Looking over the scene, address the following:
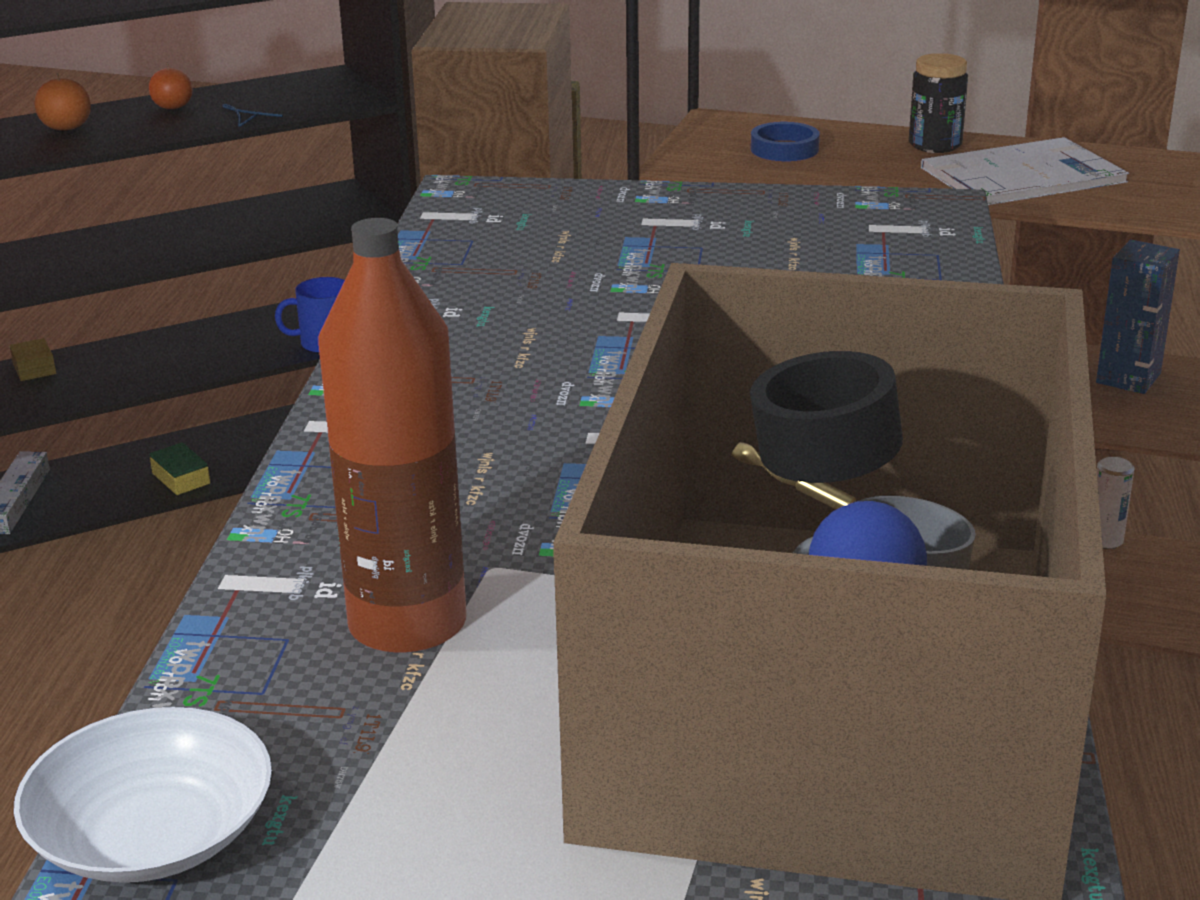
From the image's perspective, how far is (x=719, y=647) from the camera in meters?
1.006

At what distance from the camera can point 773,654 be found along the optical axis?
1001mm

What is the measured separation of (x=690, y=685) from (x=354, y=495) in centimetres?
31.7

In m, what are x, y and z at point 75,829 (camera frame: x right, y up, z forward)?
(-0.328, -0.237, 1.110)

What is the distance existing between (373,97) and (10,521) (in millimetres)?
864

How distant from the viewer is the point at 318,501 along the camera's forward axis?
4.820ft

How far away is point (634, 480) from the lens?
1.175m

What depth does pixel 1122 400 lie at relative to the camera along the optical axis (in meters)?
2.434

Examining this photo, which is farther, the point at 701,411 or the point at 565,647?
the point at 701,411

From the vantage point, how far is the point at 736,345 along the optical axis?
1.344 metres

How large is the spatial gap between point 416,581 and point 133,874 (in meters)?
0.303

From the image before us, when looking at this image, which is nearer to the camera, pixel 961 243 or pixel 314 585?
pixel 314 585

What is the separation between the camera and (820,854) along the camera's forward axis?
1.065 m

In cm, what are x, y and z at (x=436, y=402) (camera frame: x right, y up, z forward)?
(-11.1, 3.2, 120.2)

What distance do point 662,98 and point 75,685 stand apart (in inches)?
96.54

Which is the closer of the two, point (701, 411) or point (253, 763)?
point (253, 763)

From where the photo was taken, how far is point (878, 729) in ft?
3.319
